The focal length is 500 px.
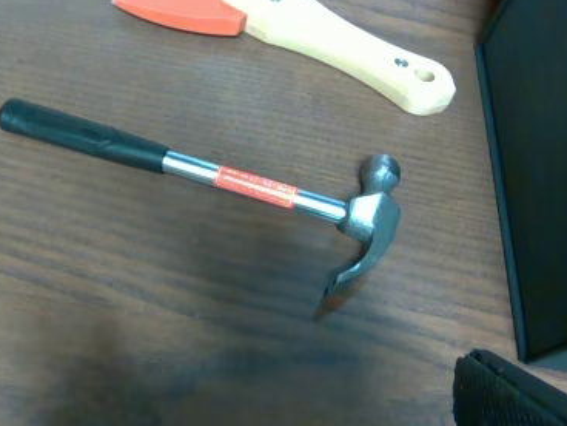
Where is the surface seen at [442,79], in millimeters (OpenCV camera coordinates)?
(77, -66, 256)

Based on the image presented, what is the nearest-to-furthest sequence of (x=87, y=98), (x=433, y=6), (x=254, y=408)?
1. (x=254, y=408)
2. (x=87, y=98)
3. (x=433, y=6)

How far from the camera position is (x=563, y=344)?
7.20 inches

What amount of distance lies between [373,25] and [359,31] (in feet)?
0.107

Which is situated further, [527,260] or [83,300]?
[527,260]

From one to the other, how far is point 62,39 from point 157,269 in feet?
0.473

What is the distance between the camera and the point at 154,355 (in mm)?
181

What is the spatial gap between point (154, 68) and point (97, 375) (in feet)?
0.505

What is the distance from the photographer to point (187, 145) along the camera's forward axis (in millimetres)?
230

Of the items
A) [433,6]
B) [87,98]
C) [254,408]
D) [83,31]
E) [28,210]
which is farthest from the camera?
[433,6]

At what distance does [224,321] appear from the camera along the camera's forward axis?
7.57 inches

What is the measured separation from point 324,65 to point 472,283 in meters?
0.131

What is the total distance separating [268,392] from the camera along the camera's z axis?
0.598ft

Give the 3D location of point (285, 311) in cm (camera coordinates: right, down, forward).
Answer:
(0.0, 3.8, 19.9)

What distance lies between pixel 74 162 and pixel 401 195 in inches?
5.86

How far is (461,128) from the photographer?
0.262 m

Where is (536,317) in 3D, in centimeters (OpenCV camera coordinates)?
(9.3, 3.9, 20.1)

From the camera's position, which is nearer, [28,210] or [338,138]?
[28,210]

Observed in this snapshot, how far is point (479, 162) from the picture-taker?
0.253 metres

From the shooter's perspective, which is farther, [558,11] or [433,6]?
[433,6]

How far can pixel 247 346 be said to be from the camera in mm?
189

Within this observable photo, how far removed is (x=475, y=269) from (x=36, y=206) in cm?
18.8

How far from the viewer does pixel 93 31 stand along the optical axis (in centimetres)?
25.8
